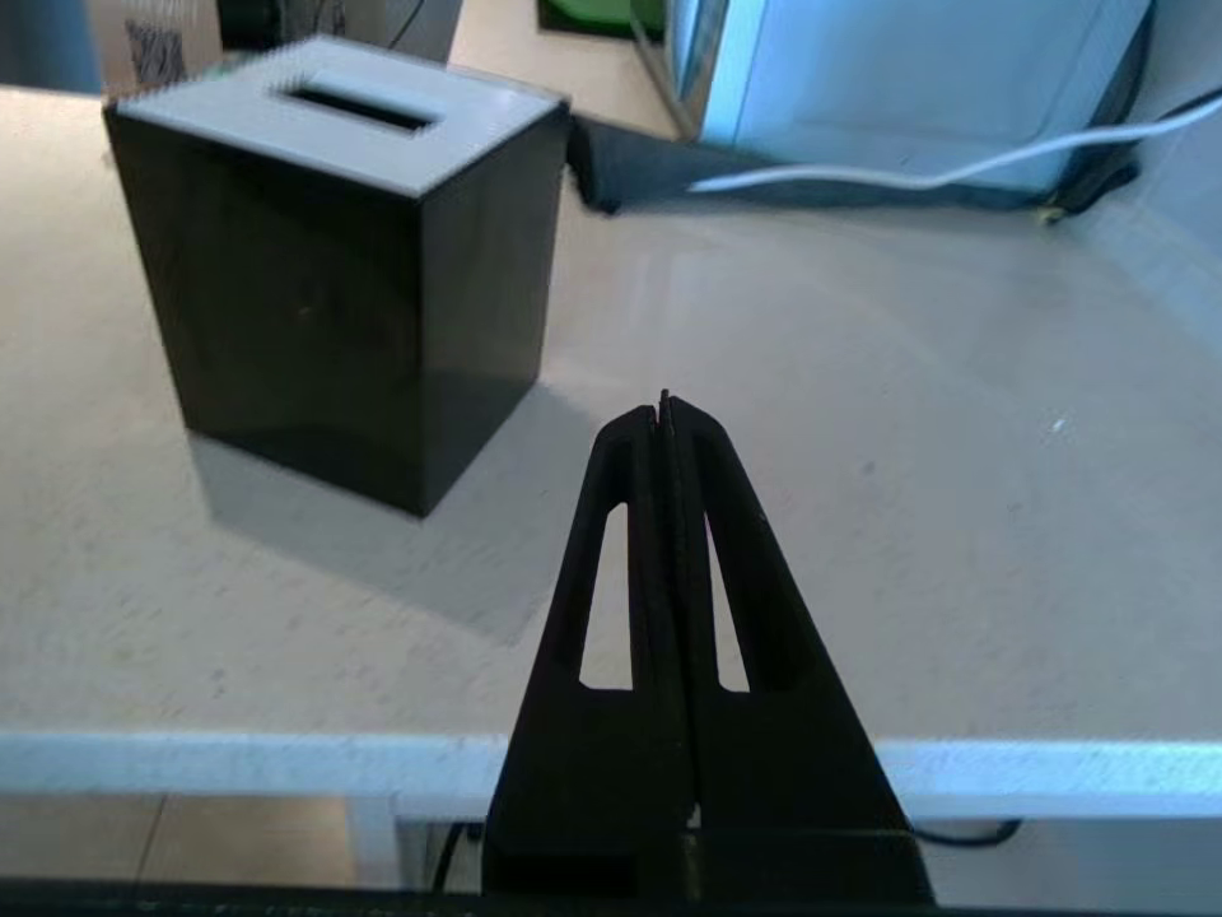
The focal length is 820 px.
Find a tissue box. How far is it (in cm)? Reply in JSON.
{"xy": [343, 173], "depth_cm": 27.0}
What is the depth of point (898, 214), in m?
0.687
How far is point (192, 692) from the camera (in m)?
0.286
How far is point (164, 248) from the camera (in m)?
0.318
